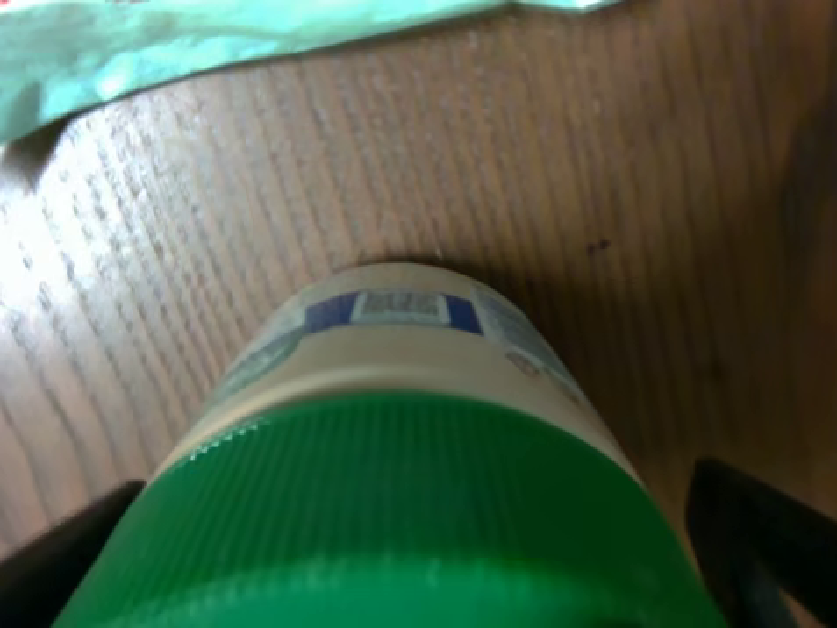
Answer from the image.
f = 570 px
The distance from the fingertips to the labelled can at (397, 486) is 43 mm.
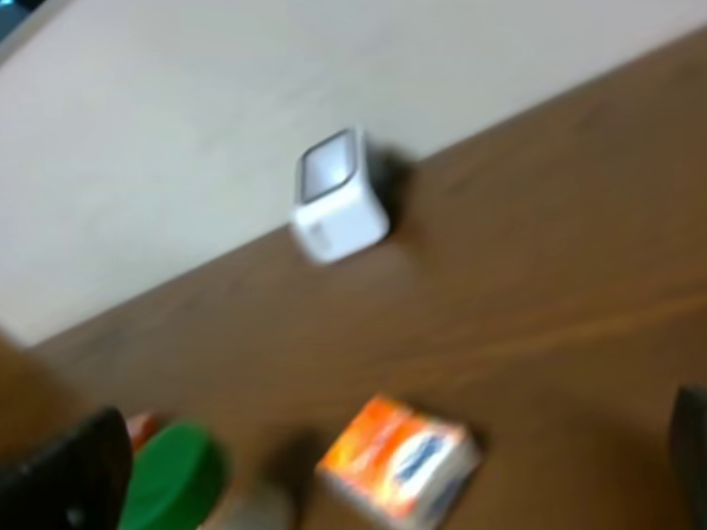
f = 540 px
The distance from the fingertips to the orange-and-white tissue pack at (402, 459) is 188 mm.
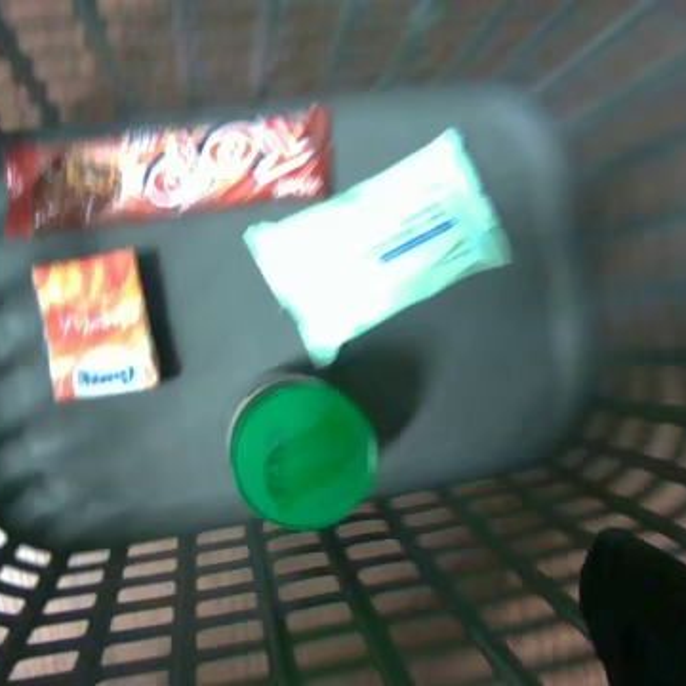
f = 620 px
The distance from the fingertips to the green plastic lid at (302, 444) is 181 mm.
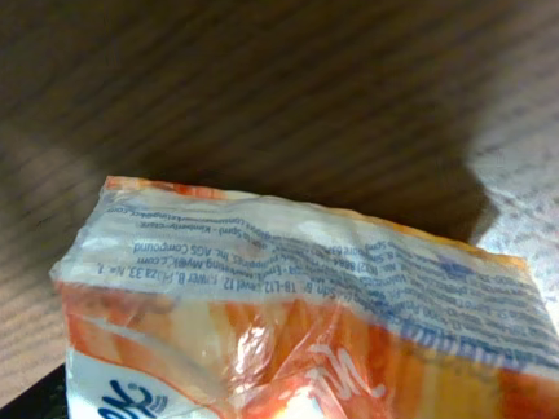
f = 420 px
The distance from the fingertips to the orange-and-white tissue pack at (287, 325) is 40 mm.
